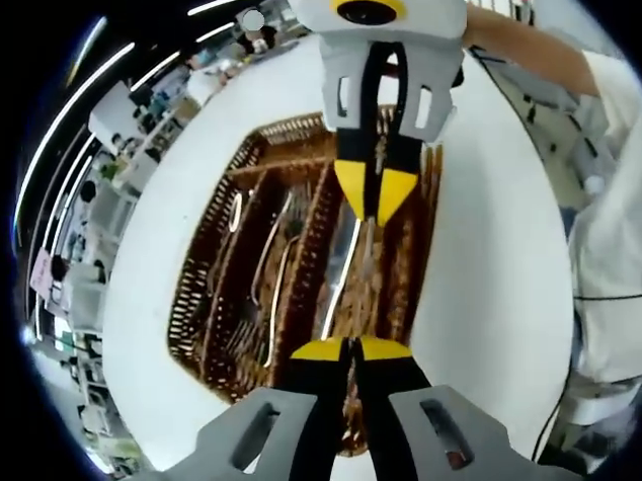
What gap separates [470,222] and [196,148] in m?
0.685

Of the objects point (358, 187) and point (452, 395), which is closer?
point (452, 395)

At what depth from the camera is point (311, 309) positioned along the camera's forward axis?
0.610 feet

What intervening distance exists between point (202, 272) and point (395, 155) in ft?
0.861

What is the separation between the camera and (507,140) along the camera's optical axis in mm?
191

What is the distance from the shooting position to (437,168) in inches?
8.38

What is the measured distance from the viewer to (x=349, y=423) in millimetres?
133

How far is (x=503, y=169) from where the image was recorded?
0.590 ft

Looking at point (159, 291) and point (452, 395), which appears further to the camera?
point (159, 291)

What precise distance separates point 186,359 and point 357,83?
0.306 m

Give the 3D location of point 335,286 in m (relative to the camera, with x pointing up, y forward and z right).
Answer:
(-0.042, 0.194, 0.013)

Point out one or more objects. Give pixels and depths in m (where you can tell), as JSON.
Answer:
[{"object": "knife", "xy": [366, 262]}, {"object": "spoon", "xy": [235, 217]}, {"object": "wicker tray", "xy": [205, 301], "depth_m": 0.242}, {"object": "white table", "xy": [483, 270], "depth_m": 0.153}]

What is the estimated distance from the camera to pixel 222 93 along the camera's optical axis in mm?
820

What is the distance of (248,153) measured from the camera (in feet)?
1.014

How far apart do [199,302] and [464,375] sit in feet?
0.999

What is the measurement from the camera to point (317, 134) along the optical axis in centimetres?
28.8

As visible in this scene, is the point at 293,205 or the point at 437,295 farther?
the point at 293,205

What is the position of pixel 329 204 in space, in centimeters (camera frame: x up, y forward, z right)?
(3.6, 21.2, 0.8)
